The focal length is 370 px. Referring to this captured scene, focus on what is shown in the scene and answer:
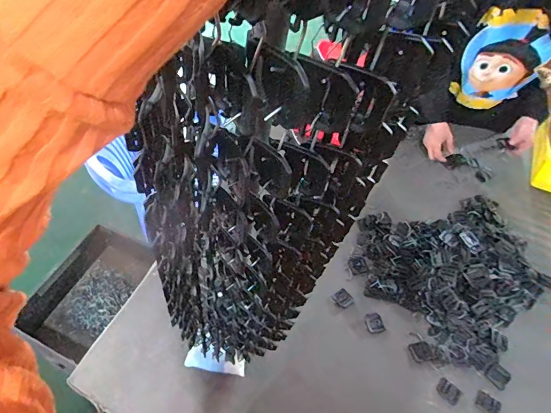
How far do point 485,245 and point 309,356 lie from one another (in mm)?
544

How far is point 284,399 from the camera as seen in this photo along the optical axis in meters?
0.715

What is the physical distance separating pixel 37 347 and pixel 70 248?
0.898ft

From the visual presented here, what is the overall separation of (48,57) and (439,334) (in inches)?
36.25

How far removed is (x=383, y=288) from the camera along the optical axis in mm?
887

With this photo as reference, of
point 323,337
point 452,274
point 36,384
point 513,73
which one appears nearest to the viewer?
point 36,384

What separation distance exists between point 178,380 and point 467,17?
117.7 cm

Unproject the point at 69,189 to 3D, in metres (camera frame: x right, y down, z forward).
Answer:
(-0.571, -0.046, 0.966)

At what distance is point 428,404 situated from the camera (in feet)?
2.487

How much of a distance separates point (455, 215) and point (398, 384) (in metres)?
0.503

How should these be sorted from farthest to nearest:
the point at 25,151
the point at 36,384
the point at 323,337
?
the point at 323,337, the point at 36,384, the point at 25,151

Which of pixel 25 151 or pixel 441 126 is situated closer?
pixel 25 151

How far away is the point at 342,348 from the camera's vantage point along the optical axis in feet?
2.609

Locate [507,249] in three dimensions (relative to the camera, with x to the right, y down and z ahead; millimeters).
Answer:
(581, 110, 976)

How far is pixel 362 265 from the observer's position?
92.5 cm

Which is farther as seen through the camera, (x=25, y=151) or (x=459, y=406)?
(x=459, y=406)

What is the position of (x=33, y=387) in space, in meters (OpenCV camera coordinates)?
(-0.076, 0.057, 0.109)

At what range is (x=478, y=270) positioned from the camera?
0.920m

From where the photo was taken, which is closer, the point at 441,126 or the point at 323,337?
the point at 323,337

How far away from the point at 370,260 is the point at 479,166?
51.4 centimetres

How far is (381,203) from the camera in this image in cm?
109.1

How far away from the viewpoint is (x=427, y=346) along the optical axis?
2.706 ft

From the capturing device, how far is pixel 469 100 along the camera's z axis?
46.29 inches
